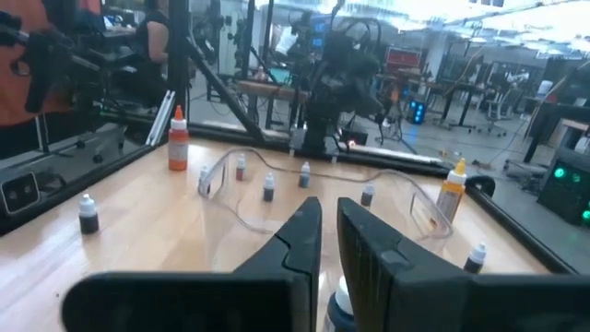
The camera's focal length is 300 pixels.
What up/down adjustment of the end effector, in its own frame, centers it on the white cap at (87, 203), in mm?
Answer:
The up/down move of the end effector in its own frame that lines it up with the white cap at (87, 203) is 111 mm down.
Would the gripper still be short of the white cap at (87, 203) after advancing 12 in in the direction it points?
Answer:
No.
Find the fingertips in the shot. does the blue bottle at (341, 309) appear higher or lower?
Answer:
In the shot, the blue bottle at (341, 309) appears lower than the fingertips.
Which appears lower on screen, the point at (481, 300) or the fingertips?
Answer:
The point at (481, 300) is lower in the photo.
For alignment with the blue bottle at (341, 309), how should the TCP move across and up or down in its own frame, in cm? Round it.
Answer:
It's 2 cm to the right and 11 cm down.
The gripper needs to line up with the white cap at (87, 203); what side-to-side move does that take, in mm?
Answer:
I'd say 261 mm to the left.
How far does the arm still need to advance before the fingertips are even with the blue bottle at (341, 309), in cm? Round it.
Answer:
Still 7 cm.
